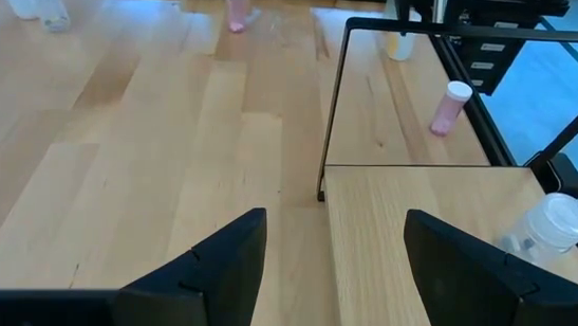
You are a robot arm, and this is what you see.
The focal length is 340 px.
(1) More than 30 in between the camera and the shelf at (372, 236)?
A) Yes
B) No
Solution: B
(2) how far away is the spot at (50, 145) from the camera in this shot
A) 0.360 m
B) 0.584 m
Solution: A
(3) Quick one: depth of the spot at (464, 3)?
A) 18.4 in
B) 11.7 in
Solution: B
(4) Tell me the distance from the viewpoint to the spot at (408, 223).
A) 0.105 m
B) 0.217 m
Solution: A
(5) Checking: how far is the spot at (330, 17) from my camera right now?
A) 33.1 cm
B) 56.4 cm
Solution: B
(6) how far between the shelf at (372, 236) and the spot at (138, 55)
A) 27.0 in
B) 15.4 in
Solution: B
